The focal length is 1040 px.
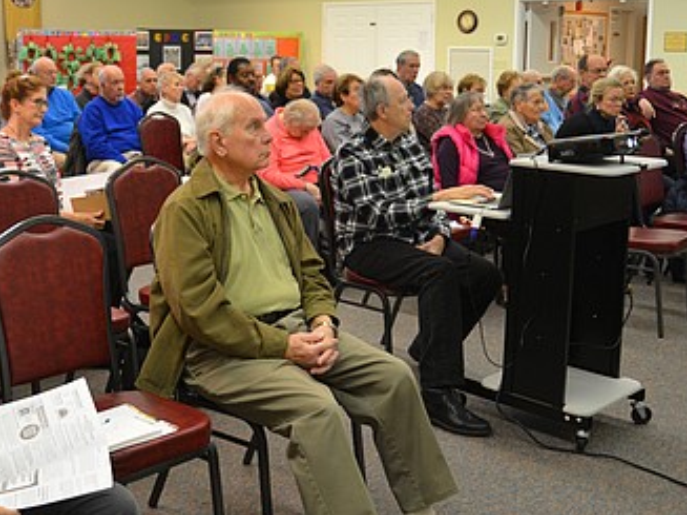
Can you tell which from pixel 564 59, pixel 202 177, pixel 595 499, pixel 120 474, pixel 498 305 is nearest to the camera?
pixel 120 474

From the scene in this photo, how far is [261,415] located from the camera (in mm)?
2591

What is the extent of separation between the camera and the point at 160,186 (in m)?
3.83

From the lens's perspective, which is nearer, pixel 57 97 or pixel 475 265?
pixel 475 265

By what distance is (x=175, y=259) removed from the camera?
264cm

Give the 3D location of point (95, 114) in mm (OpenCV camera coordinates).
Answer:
(-1679, -972, 6954)

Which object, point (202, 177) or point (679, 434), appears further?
point (679, 434)

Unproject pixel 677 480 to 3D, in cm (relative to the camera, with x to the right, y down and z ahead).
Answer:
(105, 71, 348)

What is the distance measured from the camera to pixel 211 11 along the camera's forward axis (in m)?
15.2

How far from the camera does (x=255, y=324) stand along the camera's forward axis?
8.78ft

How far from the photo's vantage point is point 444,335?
12.3ft

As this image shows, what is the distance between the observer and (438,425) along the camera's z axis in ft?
12.7

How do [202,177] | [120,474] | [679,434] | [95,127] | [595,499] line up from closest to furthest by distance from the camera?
[120,474] < [202,177] < [595,499] < [679,434] < [95,127]

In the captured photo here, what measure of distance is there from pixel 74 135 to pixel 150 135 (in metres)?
0.66

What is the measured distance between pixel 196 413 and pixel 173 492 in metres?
0.73

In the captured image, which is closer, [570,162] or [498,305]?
[570,162]

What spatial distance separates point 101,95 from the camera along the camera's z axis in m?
7.02

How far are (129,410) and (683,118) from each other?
20.9ft

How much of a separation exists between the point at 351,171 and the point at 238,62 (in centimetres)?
434

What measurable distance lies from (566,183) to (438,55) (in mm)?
9637

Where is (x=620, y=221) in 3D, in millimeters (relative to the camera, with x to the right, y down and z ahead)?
(1000, -130, 3961)

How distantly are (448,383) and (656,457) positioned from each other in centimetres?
72

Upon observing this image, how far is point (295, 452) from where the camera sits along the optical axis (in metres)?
2.50
